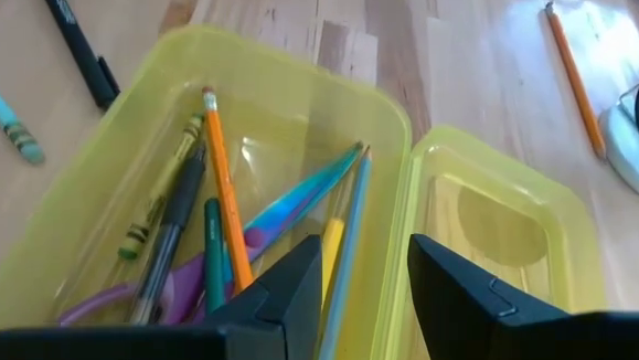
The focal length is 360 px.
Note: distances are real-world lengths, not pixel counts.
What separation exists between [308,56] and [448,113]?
11.0 centimetres

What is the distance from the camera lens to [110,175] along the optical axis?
18.0cm

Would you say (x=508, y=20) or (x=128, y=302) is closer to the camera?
(x=128, y=302)

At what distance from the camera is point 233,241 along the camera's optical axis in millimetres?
166

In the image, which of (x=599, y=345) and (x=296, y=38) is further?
(x=296, y=38)

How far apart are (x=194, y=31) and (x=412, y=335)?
201mm

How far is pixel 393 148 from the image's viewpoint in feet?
0.707

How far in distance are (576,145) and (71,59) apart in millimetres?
360

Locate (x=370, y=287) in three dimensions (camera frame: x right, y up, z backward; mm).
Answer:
(26, -56, -184)

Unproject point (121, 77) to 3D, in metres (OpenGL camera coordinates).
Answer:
(-0.112, 0.058, -0.207)

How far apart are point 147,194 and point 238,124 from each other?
64 millimetres

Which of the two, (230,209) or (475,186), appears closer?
(230,209)

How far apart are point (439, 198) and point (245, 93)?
0.451 feet

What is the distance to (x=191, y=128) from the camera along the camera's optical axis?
0.648 feet

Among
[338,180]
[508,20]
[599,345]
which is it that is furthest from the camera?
[508,20]

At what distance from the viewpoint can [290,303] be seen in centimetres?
6.5

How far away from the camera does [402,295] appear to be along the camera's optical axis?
0.191 metres

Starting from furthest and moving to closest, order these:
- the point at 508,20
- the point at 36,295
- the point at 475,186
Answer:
the point at 508,20 > the point at 475,186 > the point at 36,295

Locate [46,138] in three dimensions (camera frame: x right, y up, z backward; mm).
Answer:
(-136, 21, -182)

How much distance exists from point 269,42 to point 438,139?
0.432ft

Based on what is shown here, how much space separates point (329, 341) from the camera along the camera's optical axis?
165mm

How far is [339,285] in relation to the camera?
6.98 inches

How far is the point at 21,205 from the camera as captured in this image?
165mm
